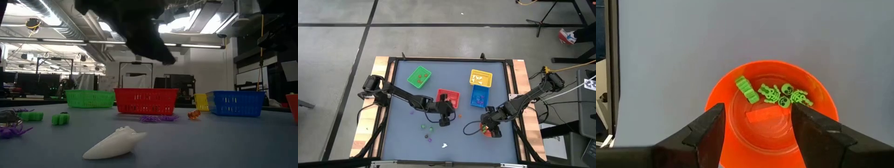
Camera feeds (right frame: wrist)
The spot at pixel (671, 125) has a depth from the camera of 22.4 centimeters.
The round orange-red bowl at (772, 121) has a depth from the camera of 19.8 centimeters.
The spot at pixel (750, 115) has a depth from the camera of 20.2 centimeters.
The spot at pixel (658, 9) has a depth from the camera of 21.2 centimeters.
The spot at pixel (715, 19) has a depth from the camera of 19.9 centimeters.
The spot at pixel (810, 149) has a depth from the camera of 8.4 centimeters.
